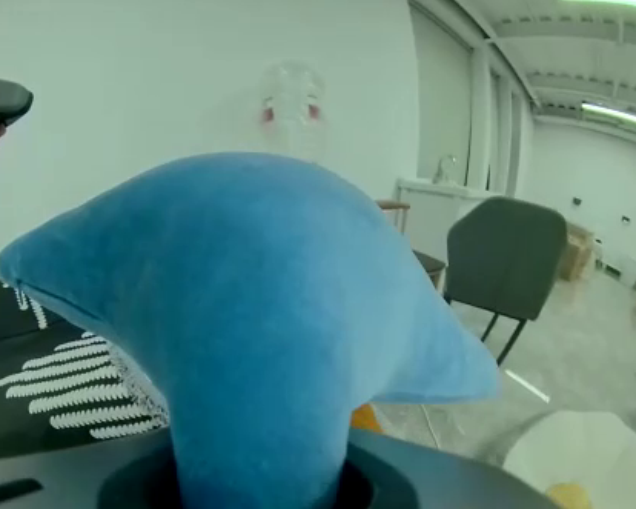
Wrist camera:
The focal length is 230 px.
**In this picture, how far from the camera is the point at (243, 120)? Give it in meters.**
around 1.018 m

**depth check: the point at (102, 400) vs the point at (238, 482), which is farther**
the point at (102, 400)

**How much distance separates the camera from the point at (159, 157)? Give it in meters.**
around 0.837 m

